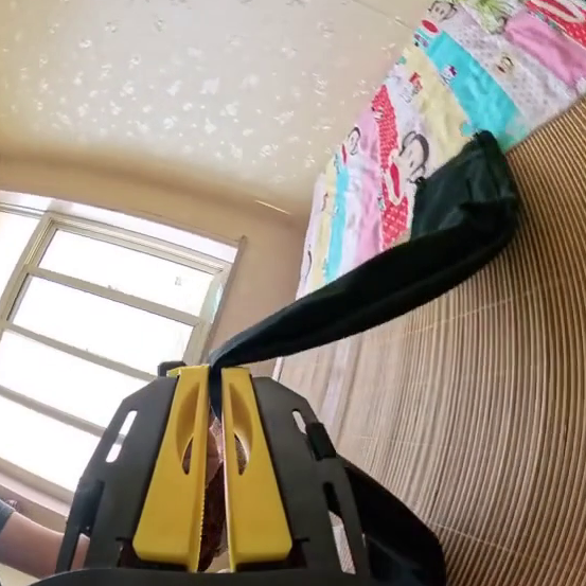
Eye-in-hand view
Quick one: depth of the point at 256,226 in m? approximately 2.01 m
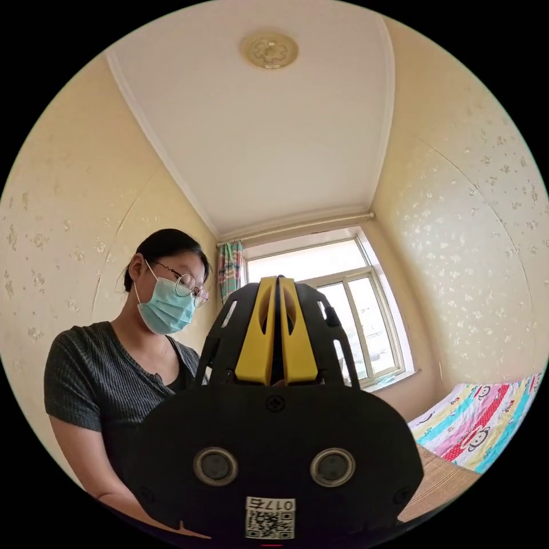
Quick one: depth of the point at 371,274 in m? approximately 2.13 m
